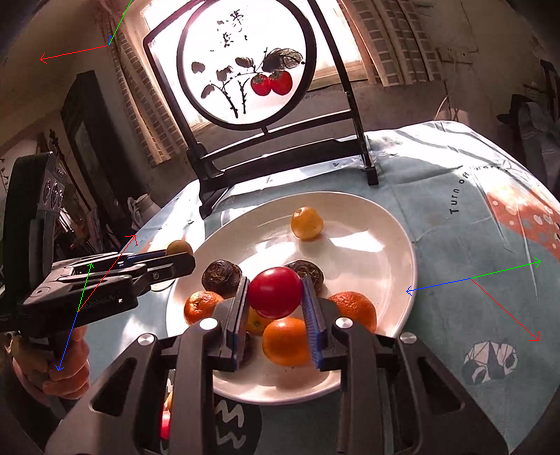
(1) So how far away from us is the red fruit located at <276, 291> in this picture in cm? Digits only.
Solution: 10.5
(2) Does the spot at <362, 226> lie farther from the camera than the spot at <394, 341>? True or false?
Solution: True.
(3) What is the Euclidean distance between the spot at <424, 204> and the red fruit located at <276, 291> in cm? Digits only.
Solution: 22.2
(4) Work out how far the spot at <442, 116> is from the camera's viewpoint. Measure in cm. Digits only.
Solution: 64.1
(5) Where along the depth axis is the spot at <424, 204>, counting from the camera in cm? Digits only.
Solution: 21.9
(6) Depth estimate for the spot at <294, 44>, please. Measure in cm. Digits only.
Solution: 24.5
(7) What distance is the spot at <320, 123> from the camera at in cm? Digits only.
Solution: 34.2
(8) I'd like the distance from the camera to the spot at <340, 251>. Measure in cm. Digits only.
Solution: 22.5
